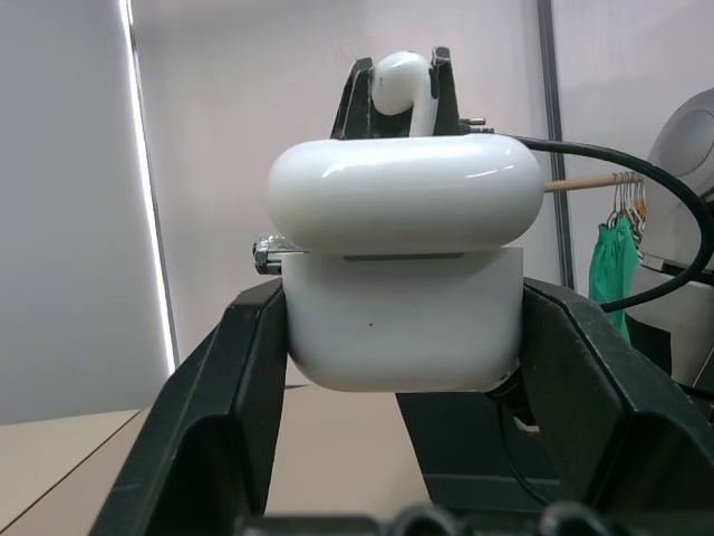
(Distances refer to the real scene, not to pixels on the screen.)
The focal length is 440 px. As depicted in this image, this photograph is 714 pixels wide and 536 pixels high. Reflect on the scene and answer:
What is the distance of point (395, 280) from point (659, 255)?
0.227m

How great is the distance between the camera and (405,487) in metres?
0.369

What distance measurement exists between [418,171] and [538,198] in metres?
0.022

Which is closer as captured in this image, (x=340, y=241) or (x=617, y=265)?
(x=340, y=241)

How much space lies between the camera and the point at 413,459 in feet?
1.353

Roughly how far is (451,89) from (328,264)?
0.047 meters

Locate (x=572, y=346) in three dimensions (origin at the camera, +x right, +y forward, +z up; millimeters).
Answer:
(35, 69, -12)

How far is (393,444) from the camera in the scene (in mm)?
447

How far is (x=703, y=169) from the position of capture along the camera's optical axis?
0.211 m

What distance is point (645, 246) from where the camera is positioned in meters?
0.259

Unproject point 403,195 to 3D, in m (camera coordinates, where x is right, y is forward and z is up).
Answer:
(0.008, 0.071, 0.012)

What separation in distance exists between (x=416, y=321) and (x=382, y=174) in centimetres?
3.1

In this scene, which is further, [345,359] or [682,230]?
[682,230]

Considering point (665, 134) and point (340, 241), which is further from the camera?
point (665, 134)

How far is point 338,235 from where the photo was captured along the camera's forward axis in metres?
0.076

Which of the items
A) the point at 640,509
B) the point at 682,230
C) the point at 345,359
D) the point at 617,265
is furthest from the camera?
the point at 617,265

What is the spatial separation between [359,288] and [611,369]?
0.045 meters

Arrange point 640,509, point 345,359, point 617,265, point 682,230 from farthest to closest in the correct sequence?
1. point 617,265
2. point 682,230
3. point 345,359
4. point 640,509

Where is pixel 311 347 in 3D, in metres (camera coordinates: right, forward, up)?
(-0.009, 0.089, -0.016)

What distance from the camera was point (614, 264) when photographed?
89.3 cm

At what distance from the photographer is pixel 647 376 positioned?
6.2 cm

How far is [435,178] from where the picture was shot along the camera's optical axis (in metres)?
0.071
